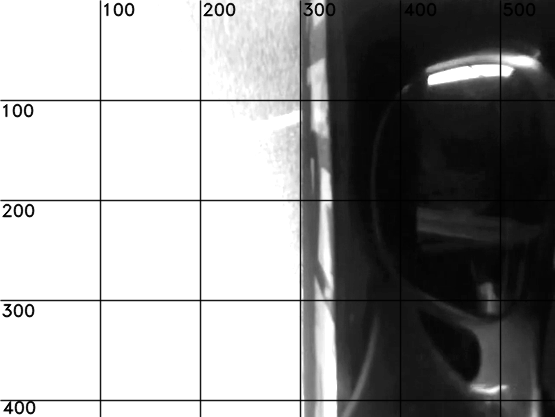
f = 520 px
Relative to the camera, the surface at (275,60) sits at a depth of 13.8 centimeters.
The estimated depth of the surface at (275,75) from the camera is 13.9 centimeters.
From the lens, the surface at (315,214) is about 14.1 centimeters away.
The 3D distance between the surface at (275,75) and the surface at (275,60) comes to 0.4 centimeters.
